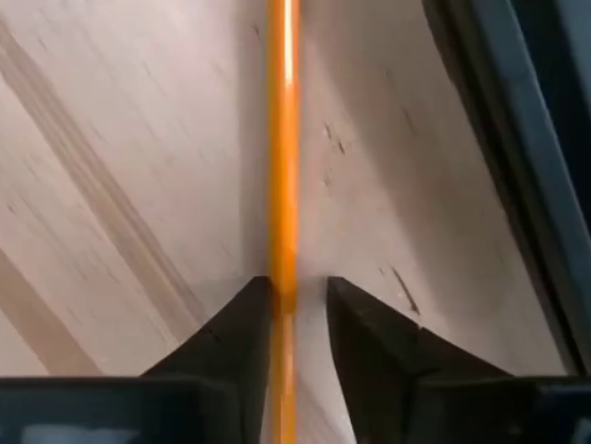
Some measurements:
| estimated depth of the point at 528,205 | 10 cm |
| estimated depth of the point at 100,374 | 12 cm |
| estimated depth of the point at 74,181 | 10 cm |
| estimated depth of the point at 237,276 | 11 cm |
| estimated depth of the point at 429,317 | 11 cm |
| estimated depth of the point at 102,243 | 10 cm |
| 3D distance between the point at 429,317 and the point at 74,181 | 10 cm |
